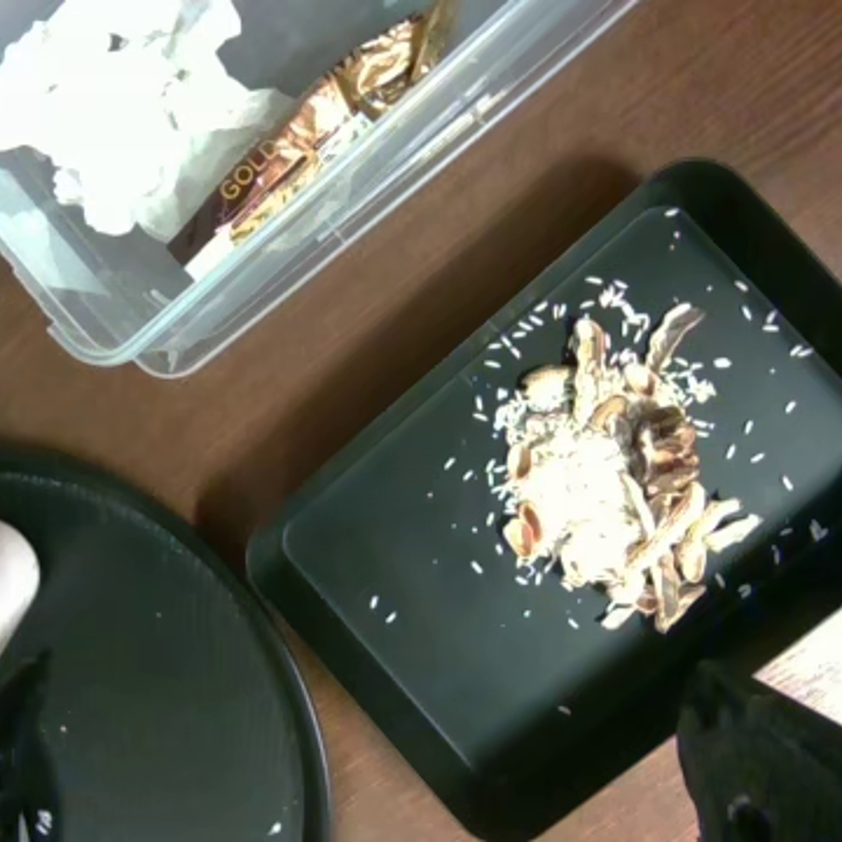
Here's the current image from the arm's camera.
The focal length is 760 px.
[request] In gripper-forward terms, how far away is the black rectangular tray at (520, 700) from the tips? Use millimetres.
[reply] Approx. 207 mm
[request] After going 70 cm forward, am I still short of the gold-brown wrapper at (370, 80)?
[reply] No
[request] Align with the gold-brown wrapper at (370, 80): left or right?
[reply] Right
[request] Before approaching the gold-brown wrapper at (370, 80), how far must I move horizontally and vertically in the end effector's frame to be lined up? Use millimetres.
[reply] 23 mm to the right and 68 mm up
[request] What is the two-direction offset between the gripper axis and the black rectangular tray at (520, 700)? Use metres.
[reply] 0.099 m to the right and 0.207 m down
